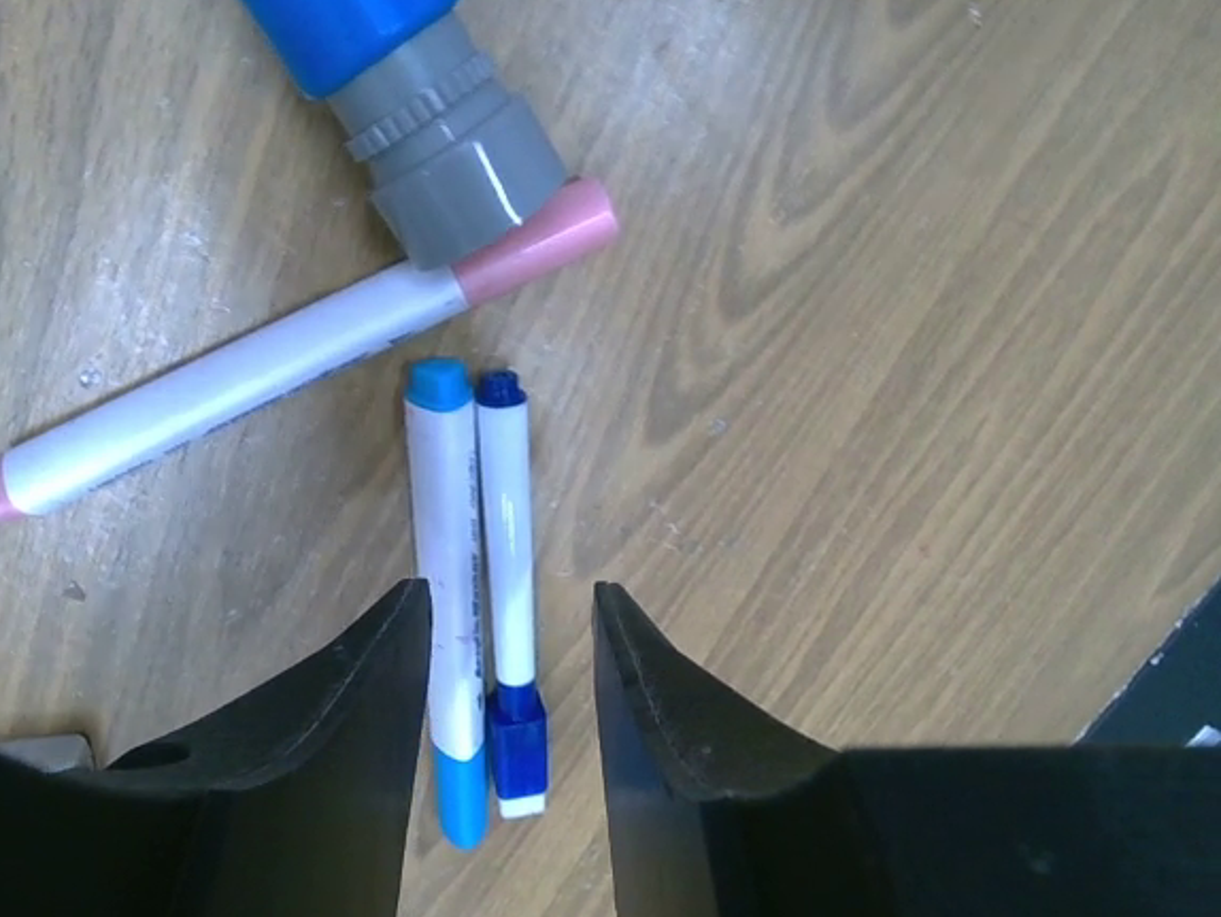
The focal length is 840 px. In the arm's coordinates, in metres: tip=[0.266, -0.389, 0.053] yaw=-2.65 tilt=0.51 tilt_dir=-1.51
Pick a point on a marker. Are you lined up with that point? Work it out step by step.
Marker: at (405, 301)
Where the gripper would land: (487, 537)
Error right in the image ≈ -0.013 m
Error up in the image ≈ 0.049 m
Image right, in the arm's axes = (cos(yaw), sin(yaw)) = (cos(-2.65), sin(-2.65)) = (-0.882, -0.472)
Image up, in the arm's axes = (-sin(yaw), cos(yaw)) = (0.472, -0.882)
Move = error right * image right + error up * image up = -0.013 * (-0.882, -0.472) + 0.049 * (0.472, -0.882) = (0.035, -0.037) m
New position = tip + move = (0.266, -0.389) + (0.035, -0.037) = (0.301, -0.426) m
Distance to move = sqrt(0.035^2 + (-0.037)^2) = 0.051 m
Lined up (within 0.02 m)? 0.051 >= 0.02, so no
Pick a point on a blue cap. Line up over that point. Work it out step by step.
Blue cap: at (439, 381)
Where the gripper would land: (487, 537)
Error right in the image ≈ -0.008 m
Error up in the image ≈ 0.034 m
Image right, in the arm's axes = (cos(yaw), sin(yaw)) = (cos(-2.65), sin(-2.65)) = (-0.882, -0.472)
Image up, in the arm's axes = (-sin(yaw), cos(yaw)) = (0.472, -0.882)
Move = error right * image right + error up * image up = -0.008 * (-0.882, -0.472) + 0.034 * (0.472, -0.882) = (0.023, -0.026) m
New position = tip + move = (0.266, -0.389) + (0.023, -0.026) = (0.289, -0.415) m
Distance to move = sqrt(0.023^2 + (-0.026)^2) = 0.035 m
Lined up before moving (within 0.02 m)? 0.035 >= 0.02, so no
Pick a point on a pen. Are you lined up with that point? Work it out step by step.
Pen: at (520, 747)
Where the gripper would land: (487, 537)
Error right in the image ≈ 0.006 m
Error up in the image ≈ -0.055 m
Image right, in the arm's axes = (cos(yaw), sin(yaw)) = (cos(-2.65), sin(-2.65)) = (-0.882, -0.472)
Image up, in the arm's axes = (-sin(yaw), cos(yaw)) = (0.472, -0.882)
Move = error right * image right + error up * image up = 0.006 * (-0.882, -0.472) + (-0.055) * (0.472, -0.882) = (-0.031, 0.046) m
New position = tip + move = (0.266, -0.389) + (-0.031, 0.046) = (0.235, -0.343) m
Distance to move = sqrt((-0.031)^2 + 0.046^2) = 0.055 m
Lined up (within 0.02 m)? 0.055 >= 0.02, so no
